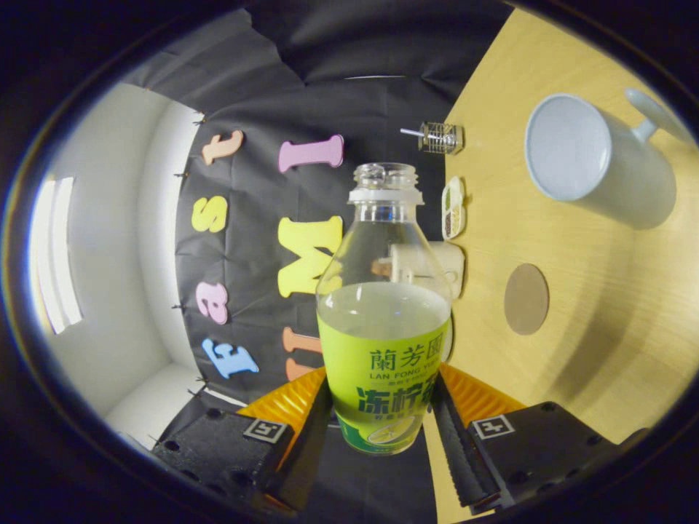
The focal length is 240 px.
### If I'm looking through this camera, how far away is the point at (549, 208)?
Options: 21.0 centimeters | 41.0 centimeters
21.0 centimeters

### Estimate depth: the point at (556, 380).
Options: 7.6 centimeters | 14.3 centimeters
14.3 centimeters

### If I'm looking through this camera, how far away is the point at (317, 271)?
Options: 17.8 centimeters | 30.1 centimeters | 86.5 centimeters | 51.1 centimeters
86.5 centimeters

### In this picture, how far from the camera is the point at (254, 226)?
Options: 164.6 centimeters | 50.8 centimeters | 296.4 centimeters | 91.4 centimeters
91.4 centimeters

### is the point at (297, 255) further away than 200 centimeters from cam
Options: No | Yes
No

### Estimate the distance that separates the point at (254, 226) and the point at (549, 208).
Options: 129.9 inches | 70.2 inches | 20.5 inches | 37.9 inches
37.9 inches

